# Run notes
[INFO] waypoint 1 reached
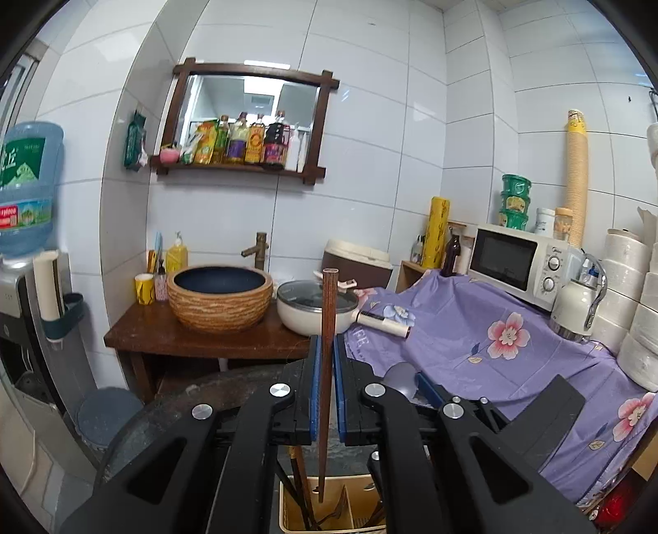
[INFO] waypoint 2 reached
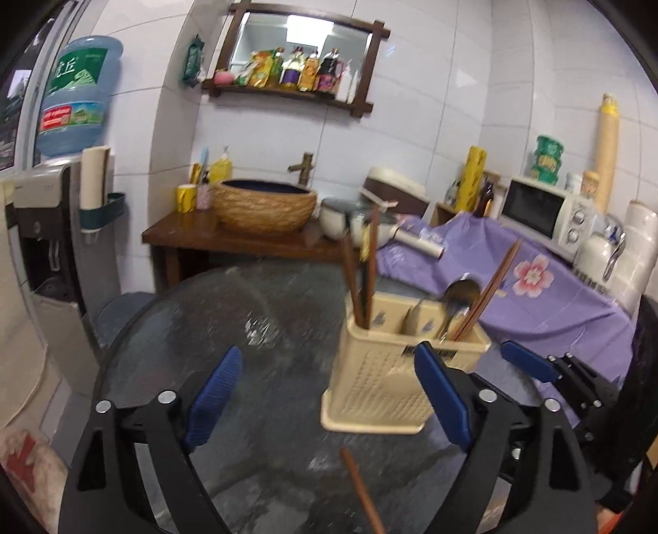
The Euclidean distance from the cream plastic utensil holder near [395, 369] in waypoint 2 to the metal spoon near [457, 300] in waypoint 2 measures 9.9 cm.
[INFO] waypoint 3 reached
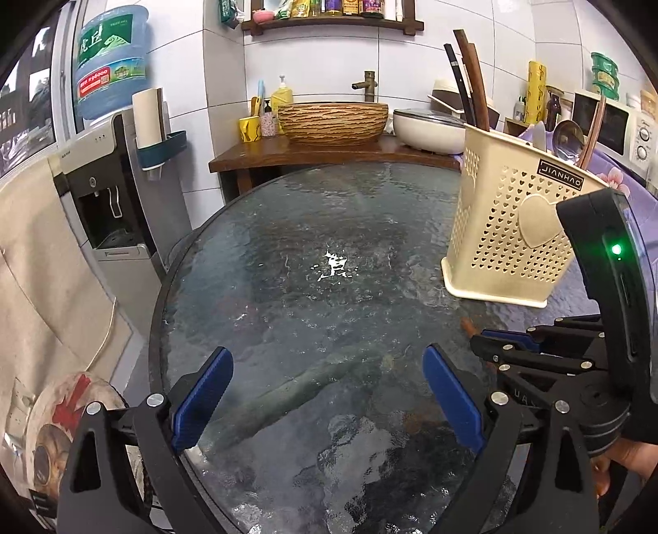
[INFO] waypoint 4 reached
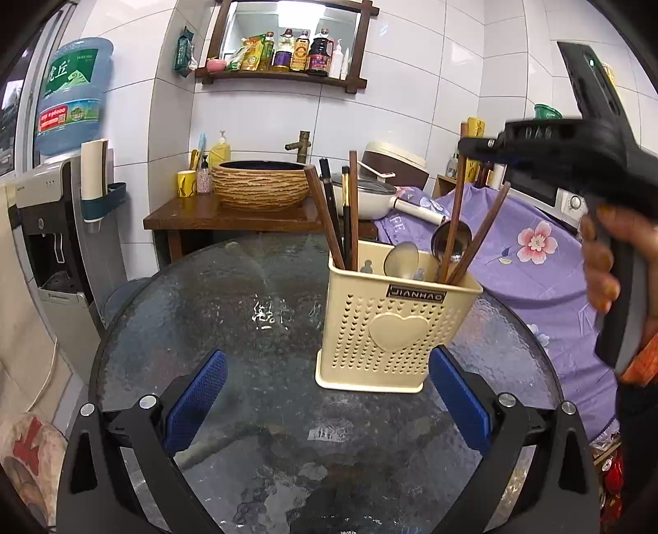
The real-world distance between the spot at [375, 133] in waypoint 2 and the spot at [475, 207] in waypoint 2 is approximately 61.9 cm.
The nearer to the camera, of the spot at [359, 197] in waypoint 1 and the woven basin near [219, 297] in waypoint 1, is the woven basin near [219, 297] in waypoint 1.
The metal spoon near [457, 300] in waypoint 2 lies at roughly 24.0 cm from the camera.
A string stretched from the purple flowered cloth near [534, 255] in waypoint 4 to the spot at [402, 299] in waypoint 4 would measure 75.7 cm.
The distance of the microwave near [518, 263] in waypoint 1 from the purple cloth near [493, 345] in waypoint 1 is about 32.4 cm.
